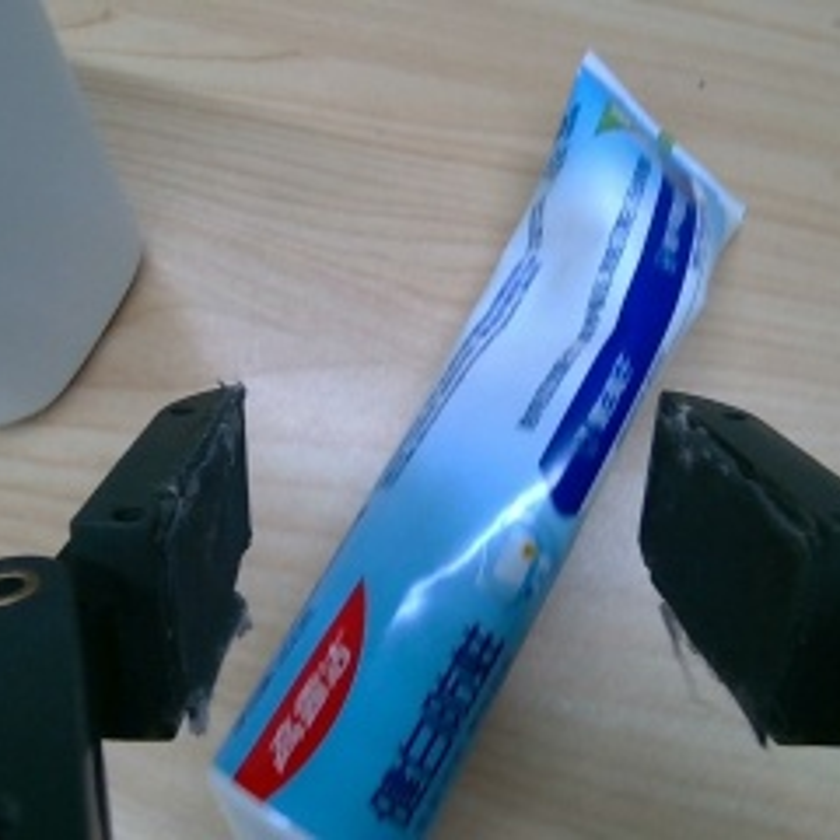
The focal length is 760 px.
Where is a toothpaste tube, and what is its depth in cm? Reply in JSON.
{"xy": [341, 754], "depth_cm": 11.4}
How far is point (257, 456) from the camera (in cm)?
17.6
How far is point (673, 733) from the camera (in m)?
0.148
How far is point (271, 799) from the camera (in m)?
0.111
